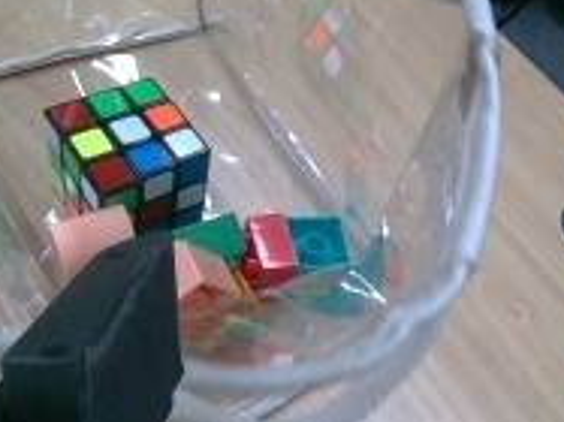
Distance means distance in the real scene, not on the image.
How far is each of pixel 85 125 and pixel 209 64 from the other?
0.144 meters

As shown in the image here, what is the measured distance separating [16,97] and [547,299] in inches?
12.67

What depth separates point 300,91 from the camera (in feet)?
1.410

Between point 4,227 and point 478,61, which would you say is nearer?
point 478,61

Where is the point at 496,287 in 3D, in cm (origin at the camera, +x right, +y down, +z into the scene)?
(12.3, 4.4, 36.8)

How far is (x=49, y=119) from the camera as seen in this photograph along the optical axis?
0.299 m

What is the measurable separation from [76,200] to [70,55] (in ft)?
0.418

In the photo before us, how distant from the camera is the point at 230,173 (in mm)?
376

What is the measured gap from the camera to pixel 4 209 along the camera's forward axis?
334mm

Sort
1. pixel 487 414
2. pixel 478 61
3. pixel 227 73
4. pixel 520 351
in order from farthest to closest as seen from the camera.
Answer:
pixel 227 73 > pixel 520 351 > pixel 487 414 > pixel 478 61

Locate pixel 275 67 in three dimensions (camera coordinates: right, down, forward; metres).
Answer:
(-0.003, -0.095, 0.438)

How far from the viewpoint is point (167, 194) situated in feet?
1.014

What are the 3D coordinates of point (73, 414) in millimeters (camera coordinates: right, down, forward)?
(-20, 20, 66)

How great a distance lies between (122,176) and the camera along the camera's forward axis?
11.33 inches

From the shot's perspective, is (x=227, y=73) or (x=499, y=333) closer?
(x=499, y=333)

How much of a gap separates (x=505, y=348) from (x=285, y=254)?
5.26 inches

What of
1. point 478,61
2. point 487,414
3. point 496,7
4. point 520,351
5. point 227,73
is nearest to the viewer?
point 478,61

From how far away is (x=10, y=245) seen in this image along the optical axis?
0.322m

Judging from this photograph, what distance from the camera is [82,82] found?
1.295ft

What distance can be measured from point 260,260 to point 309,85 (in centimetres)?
16.9

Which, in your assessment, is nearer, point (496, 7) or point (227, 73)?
point (227, 73)

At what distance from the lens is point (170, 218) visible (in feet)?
1.063

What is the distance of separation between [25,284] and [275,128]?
0.562ft
